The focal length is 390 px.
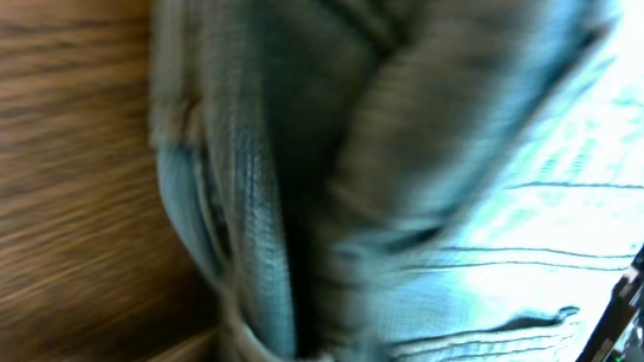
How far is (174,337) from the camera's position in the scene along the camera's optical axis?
0.301 feet

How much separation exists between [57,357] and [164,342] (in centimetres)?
2.2

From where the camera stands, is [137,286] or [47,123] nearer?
[47,123]

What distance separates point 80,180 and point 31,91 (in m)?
0.017

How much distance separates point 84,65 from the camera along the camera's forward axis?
0.063 m

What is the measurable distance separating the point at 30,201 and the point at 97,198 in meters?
0.011

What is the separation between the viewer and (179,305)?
3.55 inches

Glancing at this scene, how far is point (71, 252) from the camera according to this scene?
0.071 m

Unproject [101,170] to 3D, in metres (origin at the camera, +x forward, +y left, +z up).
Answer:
(0.070, 0.042, 0.002)

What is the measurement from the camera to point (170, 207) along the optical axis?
0.080m

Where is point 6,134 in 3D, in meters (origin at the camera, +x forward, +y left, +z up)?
(0.059, 0.051, 0.008)

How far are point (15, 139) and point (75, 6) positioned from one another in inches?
0.93

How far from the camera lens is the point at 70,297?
0.240 feet

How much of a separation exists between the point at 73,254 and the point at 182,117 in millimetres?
34

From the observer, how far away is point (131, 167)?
74mm

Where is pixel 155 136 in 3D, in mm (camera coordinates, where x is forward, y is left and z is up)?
(75, 33, 9)

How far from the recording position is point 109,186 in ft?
0.236

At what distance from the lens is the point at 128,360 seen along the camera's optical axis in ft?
0.280
